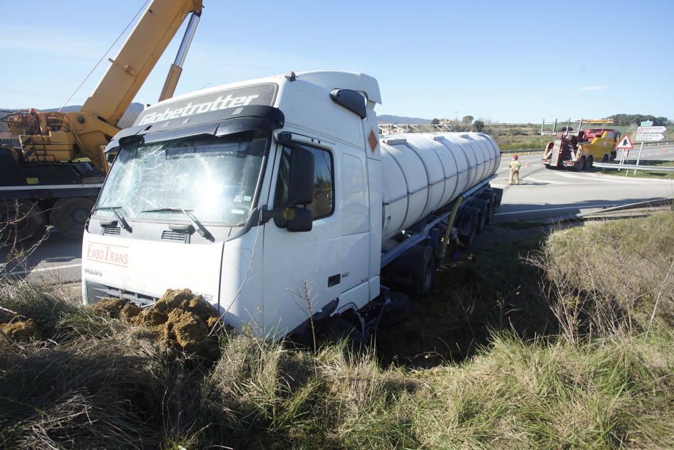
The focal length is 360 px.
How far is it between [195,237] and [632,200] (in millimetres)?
16748

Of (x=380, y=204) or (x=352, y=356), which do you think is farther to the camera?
(x=380, y=204)

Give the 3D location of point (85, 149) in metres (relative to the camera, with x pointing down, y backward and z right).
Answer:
(-2.06, -9.87, -6.85)

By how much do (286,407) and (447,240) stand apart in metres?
6.23

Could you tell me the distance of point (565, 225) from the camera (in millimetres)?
9680

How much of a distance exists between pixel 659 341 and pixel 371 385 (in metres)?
2.35

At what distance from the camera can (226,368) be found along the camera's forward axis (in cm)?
229

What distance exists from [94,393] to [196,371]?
59cm

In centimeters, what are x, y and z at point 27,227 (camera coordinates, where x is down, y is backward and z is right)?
(7, -883, -756)

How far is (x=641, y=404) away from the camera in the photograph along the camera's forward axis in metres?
2.13

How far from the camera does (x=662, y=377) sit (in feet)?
7.22

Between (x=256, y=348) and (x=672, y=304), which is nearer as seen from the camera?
(x=256, y=348)

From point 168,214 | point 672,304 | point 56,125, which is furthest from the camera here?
point 56,125

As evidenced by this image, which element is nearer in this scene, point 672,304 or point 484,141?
point 672,304

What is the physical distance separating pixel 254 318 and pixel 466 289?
4646 millimetres

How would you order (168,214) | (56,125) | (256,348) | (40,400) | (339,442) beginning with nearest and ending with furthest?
1. (40,400)
2. (339,442)
3. (256,348)
4. (168,214)
5. (56,125)

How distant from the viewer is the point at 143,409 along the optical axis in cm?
202

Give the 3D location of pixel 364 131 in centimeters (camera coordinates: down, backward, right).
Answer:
(-112, -437, 33)

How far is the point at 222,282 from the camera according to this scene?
2.61 m

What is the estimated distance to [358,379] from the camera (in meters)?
2.47

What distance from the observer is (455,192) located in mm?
8266

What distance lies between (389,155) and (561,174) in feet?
76.7

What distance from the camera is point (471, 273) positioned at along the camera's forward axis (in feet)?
22.4
